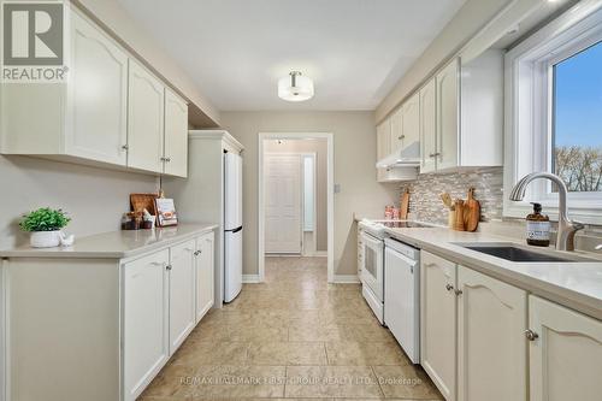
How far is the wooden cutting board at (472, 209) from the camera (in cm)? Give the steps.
Edges: (472, 187), (472, 232)
True span ≈ 34.0 cm
Span in the image = 232 - 187 = 45 px
Focal length ≈ 290 px
Depth = focal length * true span / span in the image = 290 * 34.0 / 45 = 219.1 cm
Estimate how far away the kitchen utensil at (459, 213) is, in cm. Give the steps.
Edges: (459, 199), (458, 231)
True span ≈ 25.0 cm
Span in the image = sqrt((459 - 458)^2 + (231 - 199)^2) = 32 px
Depth = focal length * true span / span in the image = 290 * 25.0 / 32 = 226.6 cm
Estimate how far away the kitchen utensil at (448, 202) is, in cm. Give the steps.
Edges: (443, 192), (452, 210)
True span ≈ 17.1 cm
Span in the image = sqrt((452 - 443)^2 + (210 - 192)^2) = 20 px
Depth = focal length * true span / span in the image = 290 * 17.1 / 20 = 247.9 cm
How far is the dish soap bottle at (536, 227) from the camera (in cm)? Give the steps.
Edges: (538, 202), (538, 246)
True span ≈ 21.6 cm
Span in the image = 246 - 202 = 44 px
Depth = focal length * true span / span in the image = 290 * 21.6 / 44 = 142.4 cm
